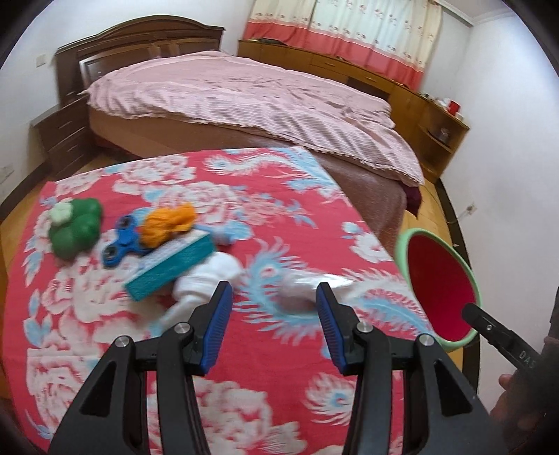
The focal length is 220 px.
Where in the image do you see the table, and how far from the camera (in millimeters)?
[244, 350], 166 millimeters

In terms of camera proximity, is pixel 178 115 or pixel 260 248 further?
pixel 178 115

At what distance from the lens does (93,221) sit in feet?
0.62

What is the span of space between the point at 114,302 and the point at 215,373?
12.2 centimetres

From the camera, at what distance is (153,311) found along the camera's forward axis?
0.17 meters

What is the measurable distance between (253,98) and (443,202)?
75.60 inches

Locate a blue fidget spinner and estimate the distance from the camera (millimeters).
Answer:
(122, 240), 197 millimeters

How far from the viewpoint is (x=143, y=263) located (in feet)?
0.53

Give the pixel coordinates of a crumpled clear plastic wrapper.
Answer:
[310,285]

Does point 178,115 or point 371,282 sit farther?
point 178,115

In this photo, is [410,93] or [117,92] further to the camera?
[410,93]

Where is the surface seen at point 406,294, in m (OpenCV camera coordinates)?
(0.168, 0.081, 0.233)

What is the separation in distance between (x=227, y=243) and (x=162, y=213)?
0.08 m

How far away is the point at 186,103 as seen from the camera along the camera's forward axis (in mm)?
725

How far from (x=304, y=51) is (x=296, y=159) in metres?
2.87

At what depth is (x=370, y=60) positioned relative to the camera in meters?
2.05

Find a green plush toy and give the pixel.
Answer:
(75, 228)

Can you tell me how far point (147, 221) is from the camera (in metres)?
0.20

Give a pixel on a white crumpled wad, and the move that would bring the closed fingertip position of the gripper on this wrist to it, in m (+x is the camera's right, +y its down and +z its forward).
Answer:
[206, 276], offset (-0.057, 0.002, 0.037)

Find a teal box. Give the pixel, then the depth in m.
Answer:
(171, 267), 0.161 m

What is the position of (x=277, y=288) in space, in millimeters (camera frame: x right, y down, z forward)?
(1, 57, 213)

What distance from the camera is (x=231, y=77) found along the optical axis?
112.1 centimetres

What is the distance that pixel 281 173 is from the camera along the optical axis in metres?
0.35
